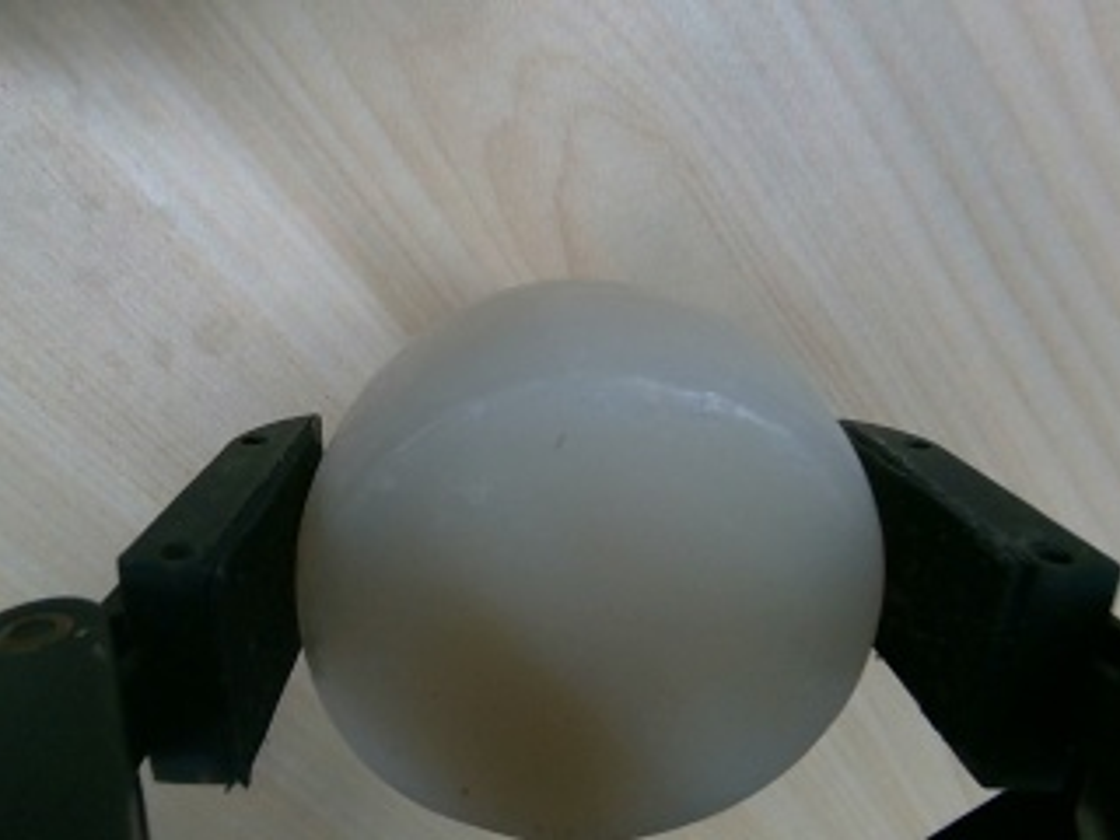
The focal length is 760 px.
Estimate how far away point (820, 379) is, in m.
0.163
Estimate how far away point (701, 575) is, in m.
0.076
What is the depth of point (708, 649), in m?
0.079
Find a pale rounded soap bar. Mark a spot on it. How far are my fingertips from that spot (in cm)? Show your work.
Where the fingertips would meet: at (569, 463), depth ≈ 11.2 cm
Pale rounded soap bar: at (589, 537), depth ≈ 7.5 cm
Forward = object depth − fingertip depth = 7.5 − 11.2 = -3.7 cm
Right of the fingertips ≈ -0.1 cm
Down from the fingertips ≈ 0.5 cm
Distance = √(forward² + right² + down²) = √((-3.7)² + (-0.1)² + 0.5²) = 3.7 cm
